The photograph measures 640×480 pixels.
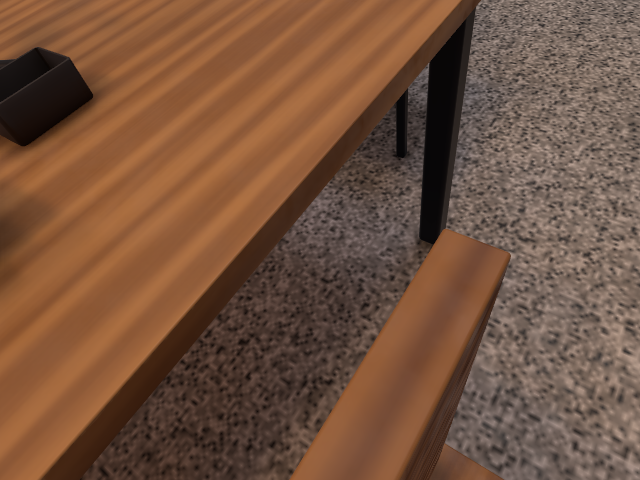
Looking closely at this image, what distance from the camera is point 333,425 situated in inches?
5.79

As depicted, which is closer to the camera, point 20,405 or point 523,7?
point 20,405

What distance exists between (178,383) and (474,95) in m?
1.357

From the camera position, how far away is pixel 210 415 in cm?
101.1

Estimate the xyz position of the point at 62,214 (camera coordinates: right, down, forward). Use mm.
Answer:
(-235, -23, 396)

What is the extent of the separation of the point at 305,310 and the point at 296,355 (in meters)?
0.124

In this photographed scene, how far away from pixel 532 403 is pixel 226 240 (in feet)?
2.814

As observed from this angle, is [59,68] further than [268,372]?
No

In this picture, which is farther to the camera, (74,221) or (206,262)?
(74,221)

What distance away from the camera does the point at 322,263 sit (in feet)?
4.014

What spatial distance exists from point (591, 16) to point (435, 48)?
1723mm

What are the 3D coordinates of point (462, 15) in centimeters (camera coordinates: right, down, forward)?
(18.0, -28.3, 54.7)

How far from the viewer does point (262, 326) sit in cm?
113.1

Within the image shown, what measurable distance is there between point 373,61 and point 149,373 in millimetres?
378

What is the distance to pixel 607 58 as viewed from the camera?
1.590 metres

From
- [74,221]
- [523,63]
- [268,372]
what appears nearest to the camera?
[74,221]

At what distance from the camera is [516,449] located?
34.64 inches

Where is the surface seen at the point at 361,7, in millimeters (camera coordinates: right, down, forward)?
(53, -294, 550)

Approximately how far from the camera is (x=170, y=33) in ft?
1.912

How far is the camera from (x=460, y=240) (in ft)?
0.606

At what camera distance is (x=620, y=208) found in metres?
1.191

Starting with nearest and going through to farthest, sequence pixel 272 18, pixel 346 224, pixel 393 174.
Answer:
pixel 272 18
pixel 346 224
pixel 393 174

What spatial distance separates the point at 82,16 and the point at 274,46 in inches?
13.82
